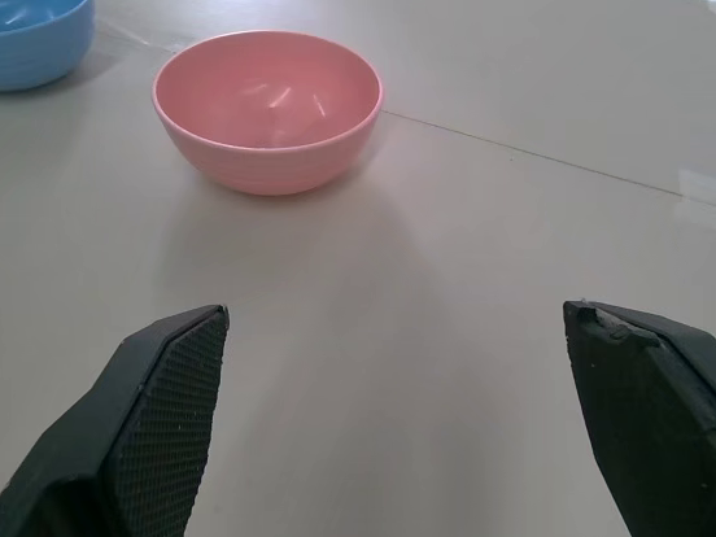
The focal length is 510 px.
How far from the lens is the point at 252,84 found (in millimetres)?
344

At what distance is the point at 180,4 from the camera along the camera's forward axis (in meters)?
0.482

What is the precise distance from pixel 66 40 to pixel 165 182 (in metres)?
0.118

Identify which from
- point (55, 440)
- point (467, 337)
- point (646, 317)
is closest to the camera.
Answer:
point (55, 440)

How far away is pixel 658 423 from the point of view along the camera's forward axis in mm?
69

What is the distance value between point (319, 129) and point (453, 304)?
0.150 meters

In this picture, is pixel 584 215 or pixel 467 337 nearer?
pixel 467 337

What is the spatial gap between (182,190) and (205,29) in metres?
0.216

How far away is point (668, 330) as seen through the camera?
0.248 ft

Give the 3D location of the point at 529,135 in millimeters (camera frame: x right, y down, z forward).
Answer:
(135, -104, 401)

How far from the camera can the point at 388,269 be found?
298 millimetres

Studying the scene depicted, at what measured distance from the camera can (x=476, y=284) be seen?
0.972 ft

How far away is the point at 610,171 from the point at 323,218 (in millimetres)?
222

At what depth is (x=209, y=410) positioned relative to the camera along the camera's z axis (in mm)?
90

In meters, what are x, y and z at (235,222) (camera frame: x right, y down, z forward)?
(-0.075, -0.028, 0.310)

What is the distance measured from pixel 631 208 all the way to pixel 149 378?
0.366 m

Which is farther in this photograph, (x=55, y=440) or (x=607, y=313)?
(x=607, y=313)

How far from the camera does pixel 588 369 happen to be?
9.1 centimetres

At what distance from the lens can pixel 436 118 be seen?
40.3 centimetres

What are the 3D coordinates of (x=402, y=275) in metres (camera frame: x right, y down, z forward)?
(0.026, 0.004, 0.296)

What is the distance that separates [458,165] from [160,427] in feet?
1.086

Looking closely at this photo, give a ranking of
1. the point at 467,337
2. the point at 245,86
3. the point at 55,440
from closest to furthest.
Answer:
the point at 55,440
the point at 467,337
the point at 245,86

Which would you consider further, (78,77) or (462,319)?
(78,77)
